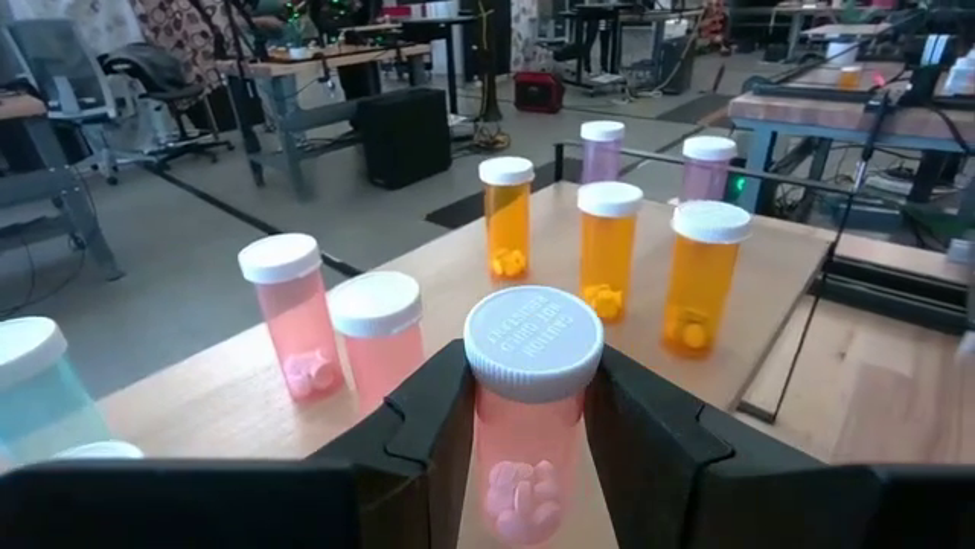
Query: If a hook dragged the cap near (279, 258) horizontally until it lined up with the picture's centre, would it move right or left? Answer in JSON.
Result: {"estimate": "right"}
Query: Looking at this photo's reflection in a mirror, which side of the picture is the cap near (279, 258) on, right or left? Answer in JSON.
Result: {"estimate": "right"}
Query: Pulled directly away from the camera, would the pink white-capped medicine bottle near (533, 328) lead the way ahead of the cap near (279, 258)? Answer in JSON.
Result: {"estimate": "no"}
